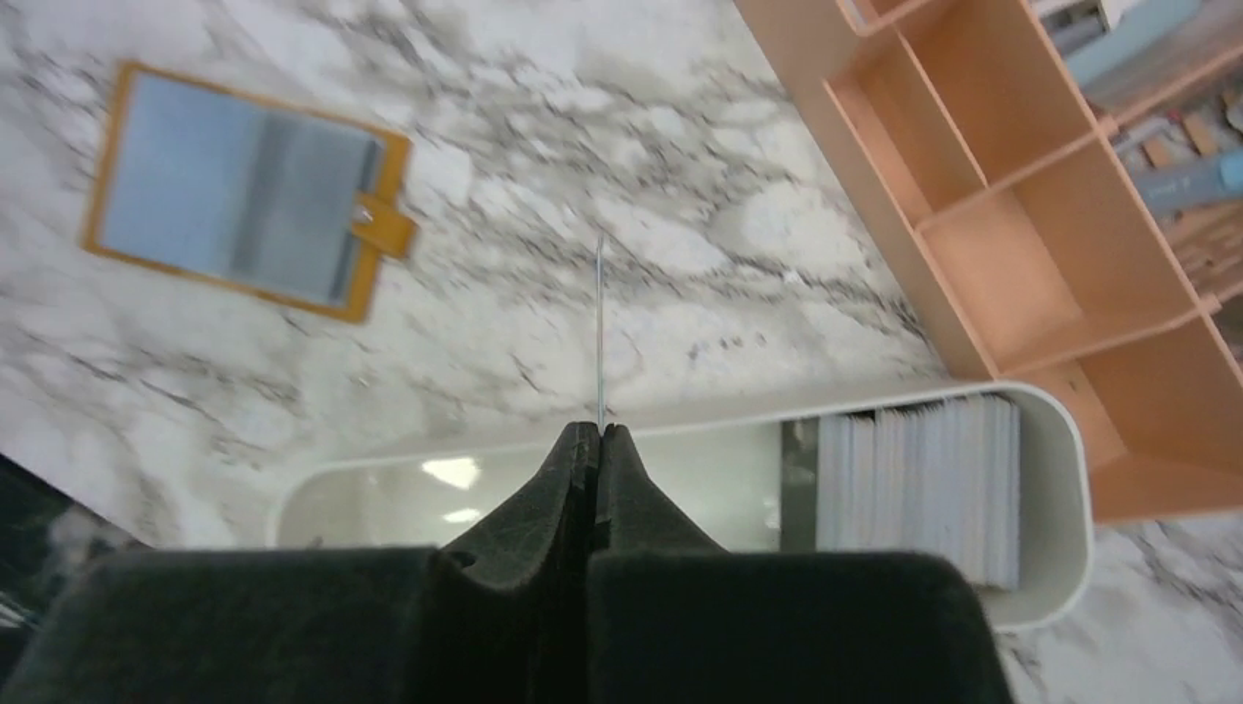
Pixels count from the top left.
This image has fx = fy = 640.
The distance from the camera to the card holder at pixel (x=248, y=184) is 33.1 centimeters.
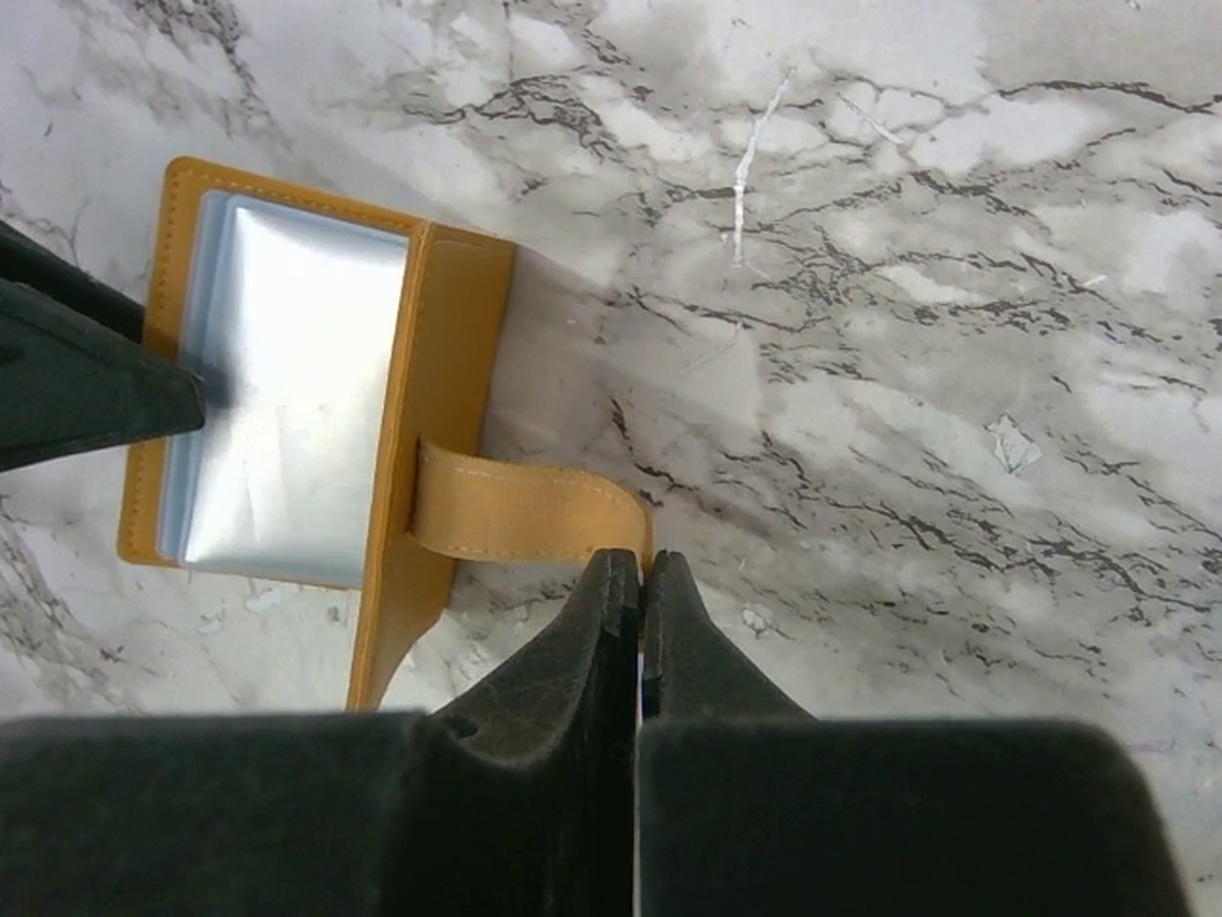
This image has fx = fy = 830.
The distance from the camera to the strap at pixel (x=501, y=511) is 17.3 centimeters.
